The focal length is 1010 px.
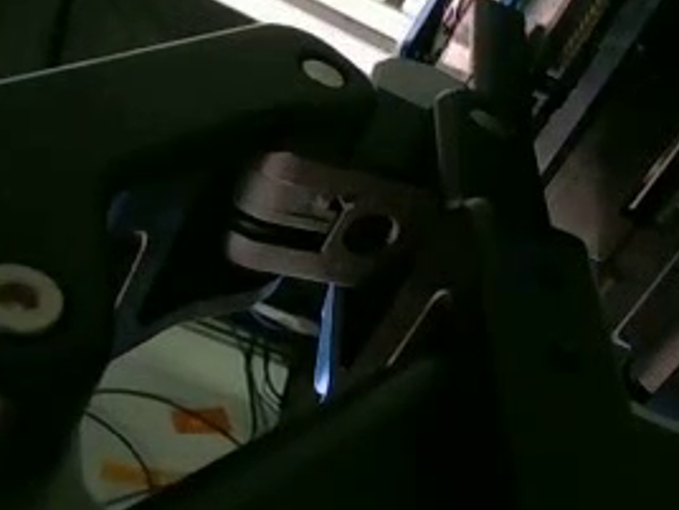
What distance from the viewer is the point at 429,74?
130 mm

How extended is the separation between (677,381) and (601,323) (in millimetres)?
34

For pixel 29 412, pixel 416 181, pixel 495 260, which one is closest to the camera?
pixel 29 412

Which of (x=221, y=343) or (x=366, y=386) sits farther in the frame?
(x=221, y=343)

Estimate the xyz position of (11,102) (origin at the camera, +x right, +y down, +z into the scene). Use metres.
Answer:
(-0.028, -0.013, 0.091)

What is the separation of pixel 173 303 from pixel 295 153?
20 millimetres

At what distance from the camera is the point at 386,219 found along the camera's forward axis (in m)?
0.114

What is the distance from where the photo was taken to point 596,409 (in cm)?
8.1

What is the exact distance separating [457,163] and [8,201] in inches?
1.80

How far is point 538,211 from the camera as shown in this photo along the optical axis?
10.3 cm

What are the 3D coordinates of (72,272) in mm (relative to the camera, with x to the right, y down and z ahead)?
(-19, 1, 78)

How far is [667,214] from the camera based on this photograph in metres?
0.136

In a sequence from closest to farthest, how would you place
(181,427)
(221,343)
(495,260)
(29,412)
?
(29,412)
(495,260)
(221,343)
(181,427)

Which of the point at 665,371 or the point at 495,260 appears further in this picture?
the point at 665,371

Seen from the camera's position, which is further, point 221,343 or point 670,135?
point 221,343

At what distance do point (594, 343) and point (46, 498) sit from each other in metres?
0.045

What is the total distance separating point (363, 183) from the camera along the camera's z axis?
111mm

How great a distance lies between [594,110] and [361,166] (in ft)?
0.135

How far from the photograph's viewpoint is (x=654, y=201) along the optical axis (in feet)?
0.458

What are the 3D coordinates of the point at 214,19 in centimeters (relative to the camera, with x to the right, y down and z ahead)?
(-16.5, -31.6, 136.5)

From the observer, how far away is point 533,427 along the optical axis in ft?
0.252

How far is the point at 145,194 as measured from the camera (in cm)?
9.6
